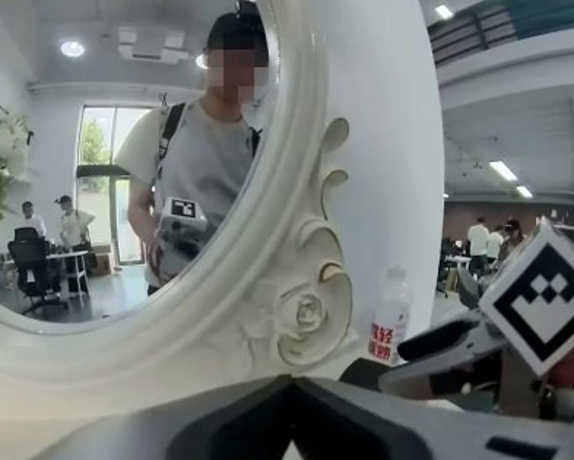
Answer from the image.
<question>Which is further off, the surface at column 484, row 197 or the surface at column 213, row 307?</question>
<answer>Farther: the surface at column 484, row 197</answer>
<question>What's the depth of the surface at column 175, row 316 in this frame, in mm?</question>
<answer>Depth: 171 millimetres.</answer>
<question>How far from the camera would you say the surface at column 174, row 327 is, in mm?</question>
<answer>Roughly 169 millimetres.</answer>
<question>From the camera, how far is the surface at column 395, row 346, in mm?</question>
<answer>That's 306 millimetres.</answer>
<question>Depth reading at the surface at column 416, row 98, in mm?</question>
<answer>I'd estimate 417 millimetres.</answer>
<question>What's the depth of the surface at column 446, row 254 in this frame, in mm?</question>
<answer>Looks like 4147 millimetres.</answer>
